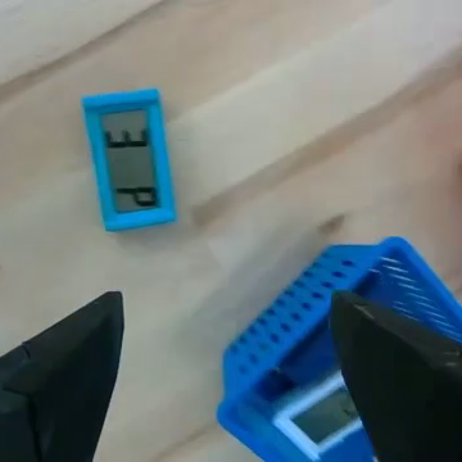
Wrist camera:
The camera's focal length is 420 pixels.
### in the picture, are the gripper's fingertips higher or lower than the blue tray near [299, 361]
higher

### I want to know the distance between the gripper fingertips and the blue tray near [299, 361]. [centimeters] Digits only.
9.7

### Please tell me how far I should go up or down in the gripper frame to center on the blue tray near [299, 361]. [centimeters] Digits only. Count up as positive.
-6.3

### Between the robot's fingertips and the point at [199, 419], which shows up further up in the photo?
the robot's fingertips

